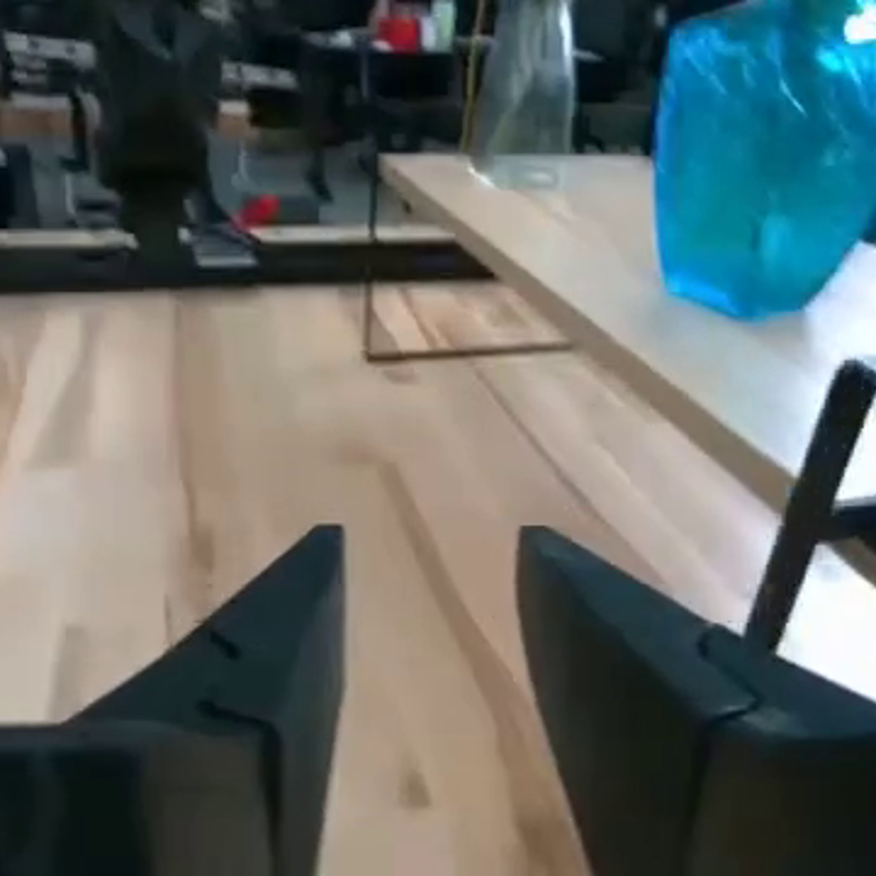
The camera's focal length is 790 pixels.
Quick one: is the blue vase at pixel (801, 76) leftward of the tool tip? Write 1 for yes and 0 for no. 0
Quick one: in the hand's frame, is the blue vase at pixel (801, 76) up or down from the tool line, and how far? up: 7 cm
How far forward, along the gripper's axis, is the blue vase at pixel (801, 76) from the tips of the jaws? 17 cm
